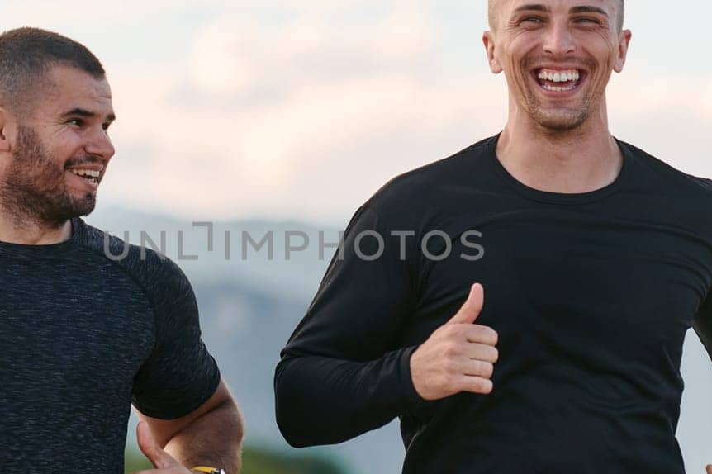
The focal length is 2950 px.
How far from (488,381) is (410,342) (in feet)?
2.74

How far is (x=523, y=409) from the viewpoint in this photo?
20.8 feet

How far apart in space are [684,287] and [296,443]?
951mm

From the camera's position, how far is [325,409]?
21.0ft

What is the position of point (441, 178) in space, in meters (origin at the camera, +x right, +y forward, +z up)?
(0.19, 6.72, 0.13)

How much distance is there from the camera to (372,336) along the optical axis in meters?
6.60

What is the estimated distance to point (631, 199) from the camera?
6.77m

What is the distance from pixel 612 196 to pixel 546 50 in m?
0.38

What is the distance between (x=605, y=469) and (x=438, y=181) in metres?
0.81

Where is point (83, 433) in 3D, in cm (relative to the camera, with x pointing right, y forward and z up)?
(-58, 625, -42)

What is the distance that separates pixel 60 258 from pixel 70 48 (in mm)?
485

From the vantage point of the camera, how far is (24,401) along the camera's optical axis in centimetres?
619

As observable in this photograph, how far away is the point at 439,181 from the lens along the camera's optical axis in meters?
6.71

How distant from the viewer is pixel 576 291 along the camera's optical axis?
6453 mm

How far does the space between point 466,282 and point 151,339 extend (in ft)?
2.34

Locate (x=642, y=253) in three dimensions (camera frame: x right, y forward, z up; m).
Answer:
(0.65, 6.67, -0.04)

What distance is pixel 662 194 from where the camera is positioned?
6.87 meters

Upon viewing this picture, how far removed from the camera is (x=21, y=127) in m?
6.42
